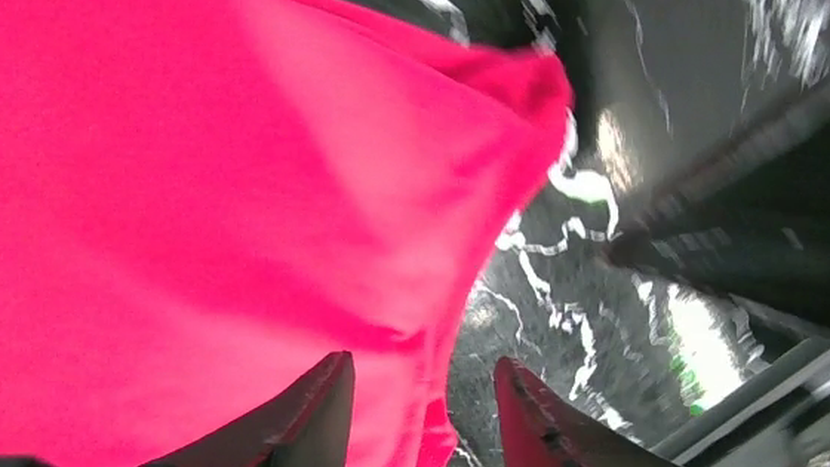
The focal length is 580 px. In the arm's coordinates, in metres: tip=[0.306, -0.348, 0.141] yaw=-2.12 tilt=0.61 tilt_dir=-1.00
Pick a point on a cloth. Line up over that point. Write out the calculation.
Cloth: at (233, 177)
Where the gripper would land: (359, 275)
Error right in the image: about -0.045 m
Error up in the image: about 0.039 m
Image right, in the arm's axes = (cos(yaw), sin(yaw)) = (cos(-2.12), sin(-2.12)) = (-0.522, -0.853)
Image up, in the arm's axes = (-sin(yaw), cos(yaw)) = (0.853, -0.522)
Move = error right * image right + error up * image up = -0.045 * (-0.522, -0.853) + 0.039 * (0.853, -0.522) = (0.057, 0.018) m
New position = tip + move = (0.306, -0.348) + (0.057, 0.018) = (0.363, -0.330) m
Length of the move = sqrt(0.057^2 + 0.018^2) = 0.060 m
Lined up before moving (within 0.02 m)? 0.060 >= 0.02, so no
